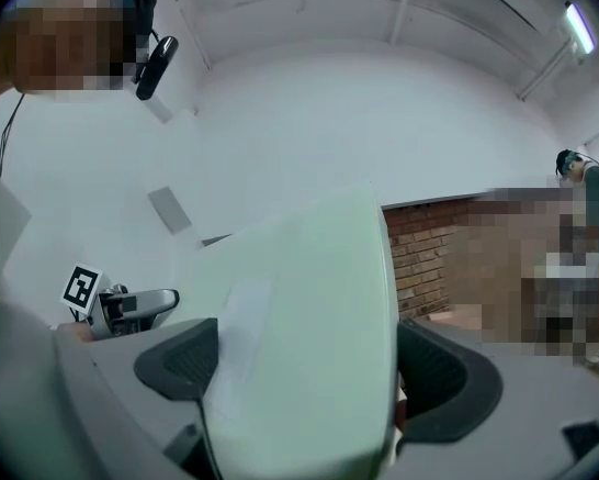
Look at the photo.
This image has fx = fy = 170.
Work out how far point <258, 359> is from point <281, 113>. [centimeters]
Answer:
113.4 cm
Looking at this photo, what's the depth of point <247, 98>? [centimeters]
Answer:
90.2 cm
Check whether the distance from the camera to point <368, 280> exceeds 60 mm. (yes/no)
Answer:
yes
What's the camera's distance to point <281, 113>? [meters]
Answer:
0.855 m
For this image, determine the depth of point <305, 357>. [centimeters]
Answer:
6.5 cm
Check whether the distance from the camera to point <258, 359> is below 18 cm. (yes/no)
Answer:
yes
